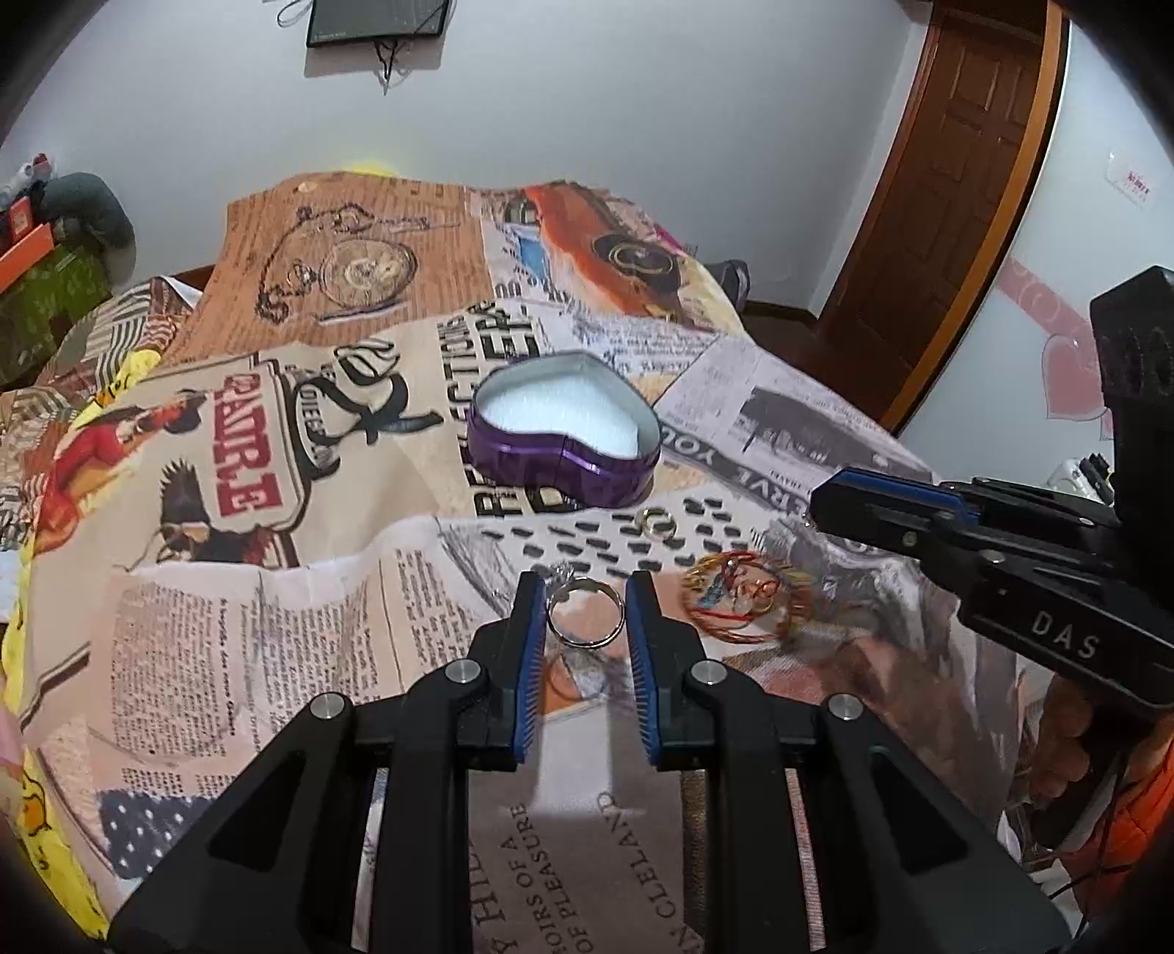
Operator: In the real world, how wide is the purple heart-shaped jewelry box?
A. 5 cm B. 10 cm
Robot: B
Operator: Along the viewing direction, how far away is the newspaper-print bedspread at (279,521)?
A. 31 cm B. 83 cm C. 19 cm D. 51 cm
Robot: C
